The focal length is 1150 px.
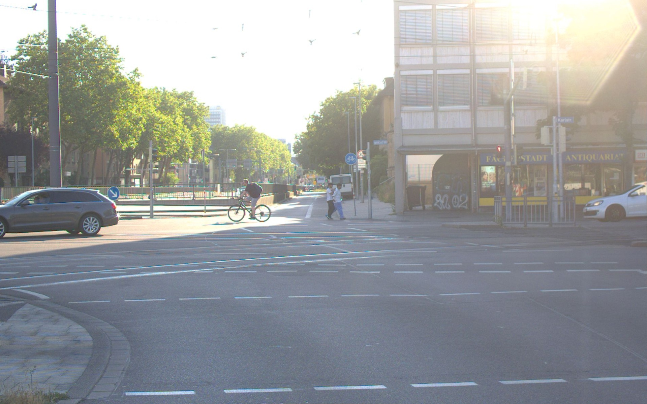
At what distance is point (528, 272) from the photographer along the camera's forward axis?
61.9 feet

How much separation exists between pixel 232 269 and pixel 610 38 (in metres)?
32.1

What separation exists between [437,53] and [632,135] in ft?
33.9

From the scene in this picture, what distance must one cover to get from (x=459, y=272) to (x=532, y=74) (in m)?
37.1

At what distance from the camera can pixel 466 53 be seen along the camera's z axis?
5507 centimetres

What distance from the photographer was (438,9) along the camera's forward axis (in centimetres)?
5509

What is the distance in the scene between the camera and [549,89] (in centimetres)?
5470

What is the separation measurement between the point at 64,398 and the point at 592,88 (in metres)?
47.5

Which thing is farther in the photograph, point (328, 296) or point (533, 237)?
point (533, 237)

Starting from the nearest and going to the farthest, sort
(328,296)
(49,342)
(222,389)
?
(222,389) → (49,342) → (328,296)

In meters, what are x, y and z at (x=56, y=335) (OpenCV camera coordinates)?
(-2.60, 1.35, 11.35)

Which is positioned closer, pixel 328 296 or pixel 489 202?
pixel 328 296

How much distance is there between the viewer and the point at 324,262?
70.2 feet

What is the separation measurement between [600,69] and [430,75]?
7942 millimetres

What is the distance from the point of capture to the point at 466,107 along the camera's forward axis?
2169 inches

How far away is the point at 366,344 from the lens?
35.4ft

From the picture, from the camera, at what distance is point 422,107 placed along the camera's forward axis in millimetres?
55279

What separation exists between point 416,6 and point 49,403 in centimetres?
4905

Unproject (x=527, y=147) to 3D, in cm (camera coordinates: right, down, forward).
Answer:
(892, -218, 5000)

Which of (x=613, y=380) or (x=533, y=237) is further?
(x=533, y=237)

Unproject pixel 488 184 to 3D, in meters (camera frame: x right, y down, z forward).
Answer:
(7.98, -0.64, 55.03)

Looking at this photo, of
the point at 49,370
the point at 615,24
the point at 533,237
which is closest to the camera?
the point at 49,370

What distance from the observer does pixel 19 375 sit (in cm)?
897
